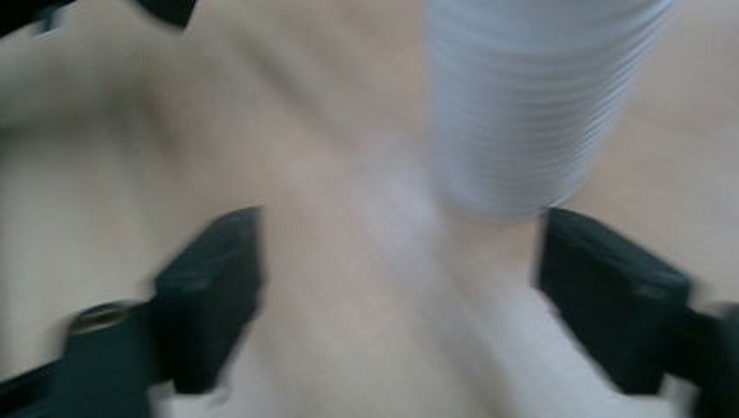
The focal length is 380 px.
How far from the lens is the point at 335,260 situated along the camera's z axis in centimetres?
17.9

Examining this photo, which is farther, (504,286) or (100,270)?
(100,270)

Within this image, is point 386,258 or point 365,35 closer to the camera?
point 386,258

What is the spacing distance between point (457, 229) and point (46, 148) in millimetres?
282

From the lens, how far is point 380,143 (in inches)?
8.24

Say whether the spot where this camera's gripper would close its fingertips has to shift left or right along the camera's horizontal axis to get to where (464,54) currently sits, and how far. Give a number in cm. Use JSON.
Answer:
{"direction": "right", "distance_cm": 1.9}

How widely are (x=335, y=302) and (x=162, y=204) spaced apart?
0.398ft

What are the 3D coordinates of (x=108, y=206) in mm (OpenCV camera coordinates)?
(-154, -1, 223)

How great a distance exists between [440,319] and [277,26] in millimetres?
242

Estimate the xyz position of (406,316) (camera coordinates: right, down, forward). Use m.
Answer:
(0.016, 0.046, 0.161)

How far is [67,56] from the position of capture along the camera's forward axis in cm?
31.4

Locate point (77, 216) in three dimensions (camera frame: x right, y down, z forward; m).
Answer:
(-0.173, 0.005, 0.223)

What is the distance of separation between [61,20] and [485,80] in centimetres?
41.7

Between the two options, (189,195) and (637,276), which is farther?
(189,195)

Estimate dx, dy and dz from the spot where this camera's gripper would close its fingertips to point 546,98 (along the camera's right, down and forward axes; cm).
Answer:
(4.4, -3.9, 0.0)

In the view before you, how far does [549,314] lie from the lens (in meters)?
0.151

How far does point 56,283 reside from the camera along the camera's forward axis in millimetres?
202

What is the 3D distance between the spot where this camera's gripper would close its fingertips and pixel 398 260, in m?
0.064

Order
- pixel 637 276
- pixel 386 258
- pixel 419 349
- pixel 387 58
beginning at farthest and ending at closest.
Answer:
pixel 387 58 → pixel 386 258 → pixel 419 349 → pixel 637 276

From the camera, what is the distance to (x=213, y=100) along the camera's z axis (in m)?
0.254

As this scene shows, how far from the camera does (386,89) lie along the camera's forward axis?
0.229m

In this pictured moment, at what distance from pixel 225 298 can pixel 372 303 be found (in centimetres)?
10.5

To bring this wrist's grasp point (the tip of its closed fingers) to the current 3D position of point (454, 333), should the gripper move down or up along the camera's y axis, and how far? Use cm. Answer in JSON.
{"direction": "down", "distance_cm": 4.4}

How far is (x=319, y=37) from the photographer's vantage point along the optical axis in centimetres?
26.7

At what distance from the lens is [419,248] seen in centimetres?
17.5

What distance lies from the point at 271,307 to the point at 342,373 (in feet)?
0.148

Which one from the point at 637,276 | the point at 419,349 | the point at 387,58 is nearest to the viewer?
the point at 637,276
